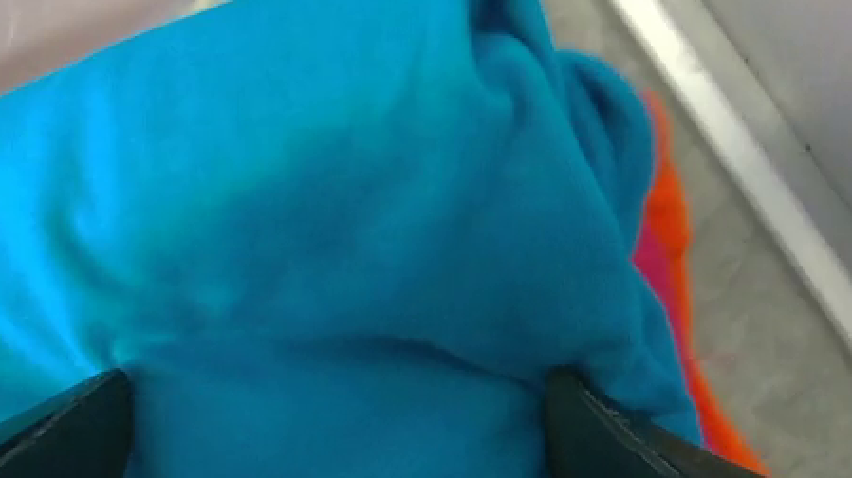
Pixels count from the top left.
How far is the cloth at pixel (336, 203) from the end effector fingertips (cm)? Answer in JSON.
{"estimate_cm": 4}
